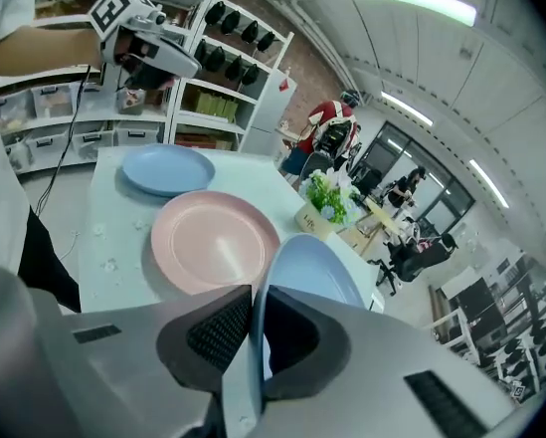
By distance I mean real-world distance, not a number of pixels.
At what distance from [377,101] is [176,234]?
556.1cm

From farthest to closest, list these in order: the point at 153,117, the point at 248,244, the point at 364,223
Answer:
the point at 364,223
the point at 153,117
the point at 248,244

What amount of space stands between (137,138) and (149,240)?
1.578 metres

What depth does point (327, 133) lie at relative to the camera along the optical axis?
1.383m

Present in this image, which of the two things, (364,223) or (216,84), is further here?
(364,223)

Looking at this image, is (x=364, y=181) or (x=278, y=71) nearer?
(x=278, y=71)

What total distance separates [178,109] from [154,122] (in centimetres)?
31.4

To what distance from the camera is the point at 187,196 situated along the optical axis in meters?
0.291

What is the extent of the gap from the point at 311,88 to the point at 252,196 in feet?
11.985

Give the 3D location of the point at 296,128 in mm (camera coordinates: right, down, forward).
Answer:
(616, -2177, 3332)

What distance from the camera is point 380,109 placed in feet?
10.894

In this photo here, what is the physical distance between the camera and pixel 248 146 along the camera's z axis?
7.099ft

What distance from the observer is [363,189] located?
4081 mm

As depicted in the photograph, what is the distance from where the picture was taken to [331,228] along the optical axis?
43.7 cm

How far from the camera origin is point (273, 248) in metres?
0.328

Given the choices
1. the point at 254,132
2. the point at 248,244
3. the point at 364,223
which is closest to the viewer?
the point at 248,244

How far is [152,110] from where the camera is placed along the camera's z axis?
1.093 meters

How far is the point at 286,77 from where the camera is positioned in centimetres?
158.5

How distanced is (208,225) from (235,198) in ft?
0.328

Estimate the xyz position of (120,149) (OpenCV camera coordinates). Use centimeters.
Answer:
(-45.8, -20.8, 29.9)

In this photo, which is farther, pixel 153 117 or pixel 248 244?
pixel 153 117

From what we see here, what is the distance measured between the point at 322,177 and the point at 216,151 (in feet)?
1.326

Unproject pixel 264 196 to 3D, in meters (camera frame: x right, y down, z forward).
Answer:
(-0.029, -0.075, 0.498)
